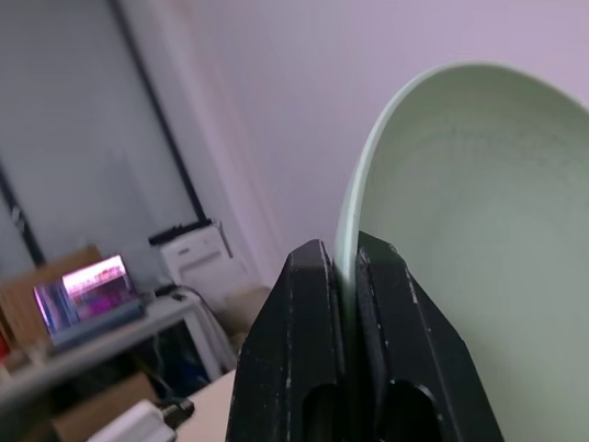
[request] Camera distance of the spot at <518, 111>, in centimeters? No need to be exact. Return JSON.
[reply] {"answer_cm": 16}
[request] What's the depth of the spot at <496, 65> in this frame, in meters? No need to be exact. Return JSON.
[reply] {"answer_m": 0.14}
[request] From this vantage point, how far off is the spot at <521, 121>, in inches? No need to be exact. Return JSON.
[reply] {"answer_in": 6}
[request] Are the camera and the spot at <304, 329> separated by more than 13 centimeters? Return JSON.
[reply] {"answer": false}
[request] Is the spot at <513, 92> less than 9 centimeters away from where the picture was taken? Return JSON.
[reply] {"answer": false}
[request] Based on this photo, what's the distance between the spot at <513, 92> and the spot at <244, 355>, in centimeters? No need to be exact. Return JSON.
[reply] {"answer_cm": 14}
